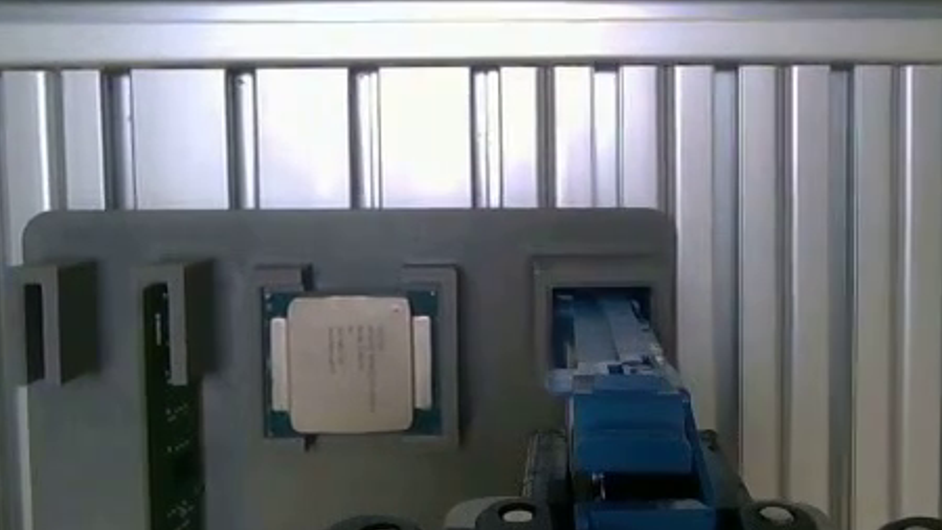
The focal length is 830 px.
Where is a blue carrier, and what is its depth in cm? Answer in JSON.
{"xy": [633, 487], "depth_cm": 12.2}
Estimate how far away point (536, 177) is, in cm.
27.5
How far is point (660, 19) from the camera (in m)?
0.276
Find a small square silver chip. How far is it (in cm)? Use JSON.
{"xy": [350, 363], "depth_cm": 25.1}
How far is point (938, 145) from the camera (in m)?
0.284
